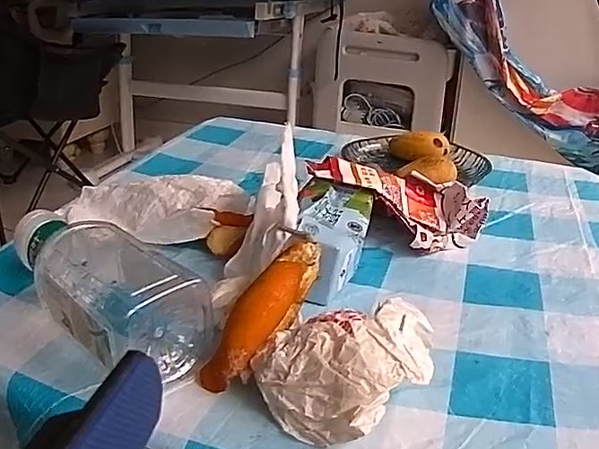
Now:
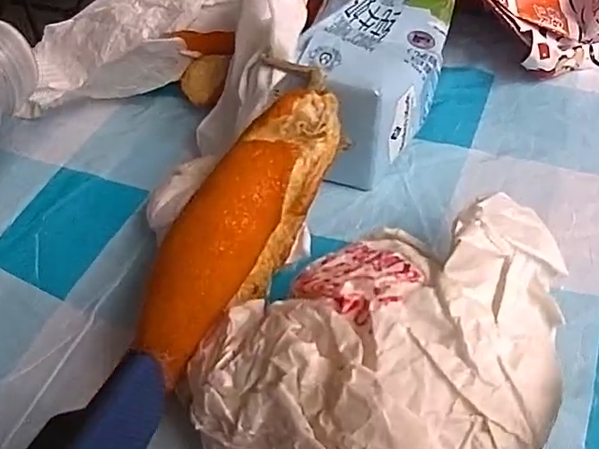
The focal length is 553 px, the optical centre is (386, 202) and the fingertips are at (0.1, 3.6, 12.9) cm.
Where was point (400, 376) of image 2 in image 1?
[365, 343]
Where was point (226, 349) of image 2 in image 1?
[278, 345]
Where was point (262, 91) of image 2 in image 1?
[279, 241]
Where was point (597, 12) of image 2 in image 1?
[457, 214]
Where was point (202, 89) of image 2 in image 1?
[219, 245]
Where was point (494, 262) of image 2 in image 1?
[399, 315]
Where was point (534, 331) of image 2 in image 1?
[418, 343]
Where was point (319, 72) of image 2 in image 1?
[309, 234]
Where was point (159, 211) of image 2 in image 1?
[217, 299]
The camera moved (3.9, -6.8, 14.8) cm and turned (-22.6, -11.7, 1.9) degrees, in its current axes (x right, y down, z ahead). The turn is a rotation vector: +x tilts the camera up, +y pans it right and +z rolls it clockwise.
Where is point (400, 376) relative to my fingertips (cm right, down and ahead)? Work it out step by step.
In image 1: (365, 343)
Lens distortion: small
Corrected for the turn = (365, 343) rotated by (22.6, 11.7, -1.9) degrees = (481, 120)
Disparity in y = 120 - 376 = -256 px
Pixels from centre = 120 - 202 = -82 px
Depth = (focal length * move down - pixels from centre * move ahead) / disparity = (553 * (-6.8) - (-82) * 14.8) / (-256) = (-3760.4 - (-1213.6)) / (-256) = -2546.8 / (-256) = 9.9 cm
Right of the camera ~ 0.3 cm
Down from the camera ~ 3.3 cm
From the fingertips = (right, down, depth) - fingertips = (0.3, 3.3, 9.9) - (0.1, 3.6, 12.9) = (0.2, -0.3, -3.0) cm
Would the fingertips close on that exact spot? maybe
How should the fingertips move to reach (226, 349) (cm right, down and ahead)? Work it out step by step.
In image 1: (278, 345)
Lens distortion: small
Corrected for the turn = (278, 345) rotated by (22.6, 11.7, -1.9) degrees = (396, 124)
Disparity in y = 124 - 349 = -225 px
Pixels from centre = 124 - 202 = -78 px
Depth = (focal length * move down - pixels from centre * move ahead) / disparity = (553 * (-6.8) - (-78) * 14.8) / (-225) = (-3760.4 - (-1154.4)) / (-225) = -2606 / (-225) = 11.6 cm
Right of the camera ~ -3.6 cm
Down from the camera ~ 3.3 cm
From the fingertips = (right, down, depth) - fingertips = (-3.6, 3.3, 11.6) - (0.1, 3.6, 12.9) = (-3.7, -0.3, -1.3) cm
Would the fingertips close on that exact spot? maybe
